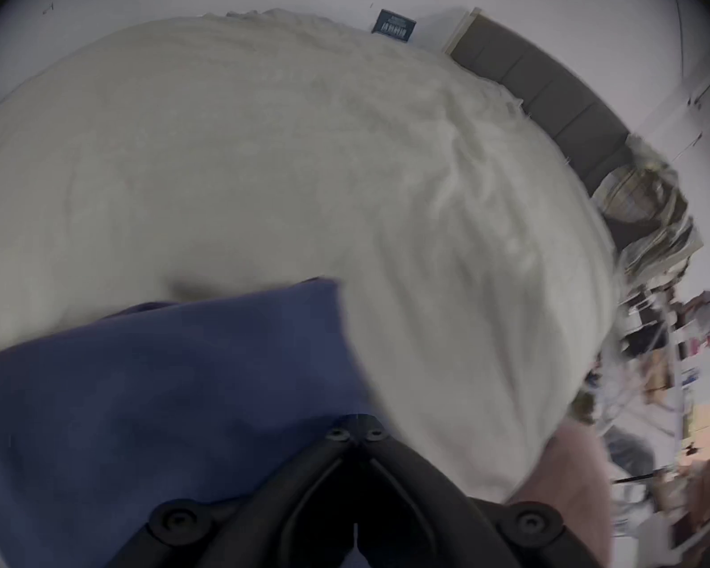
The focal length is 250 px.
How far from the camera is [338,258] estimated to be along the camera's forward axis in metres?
0.14

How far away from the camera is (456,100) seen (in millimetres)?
372

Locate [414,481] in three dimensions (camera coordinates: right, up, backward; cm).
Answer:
(1.7, -5.5, -5.6)

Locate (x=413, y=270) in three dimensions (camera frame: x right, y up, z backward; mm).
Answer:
(38, 9, -163)

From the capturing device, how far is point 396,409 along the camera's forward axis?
12.9 cm

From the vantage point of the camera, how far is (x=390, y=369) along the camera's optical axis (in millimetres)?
136

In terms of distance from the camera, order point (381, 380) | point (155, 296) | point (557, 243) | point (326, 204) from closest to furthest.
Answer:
point (155, 296), point (381, 380), point (326, 204), point (557, 243)

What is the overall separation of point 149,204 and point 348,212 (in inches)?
4.79

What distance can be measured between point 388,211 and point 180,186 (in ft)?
0.45

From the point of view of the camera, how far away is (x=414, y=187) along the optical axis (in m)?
0.20

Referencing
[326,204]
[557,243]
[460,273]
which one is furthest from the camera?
[557,243]

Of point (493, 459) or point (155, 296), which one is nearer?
point (155, 296)

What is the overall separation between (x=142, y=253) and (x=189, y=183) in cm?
5.2

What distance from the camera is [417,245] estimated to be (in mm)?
172

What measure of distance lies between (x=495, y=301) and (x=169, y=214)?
0.766 feet

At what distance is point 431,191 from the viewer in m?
0.20

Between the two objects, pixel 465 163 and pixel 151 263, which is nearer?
pixel 151 263

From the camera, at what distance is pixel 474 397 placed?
15.0 centimetres

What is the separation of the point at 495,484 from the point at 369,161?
0.28m

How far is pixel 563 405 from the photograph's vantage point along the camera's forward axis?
18.7 cm

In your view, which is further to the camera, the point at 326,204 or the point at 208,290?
the point at 326,204

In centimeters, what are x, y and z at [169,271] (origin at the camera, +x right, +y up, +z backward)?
(-9.0, 0.8, -10.3)

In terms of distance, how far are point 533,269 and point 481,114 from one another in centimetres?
37.1
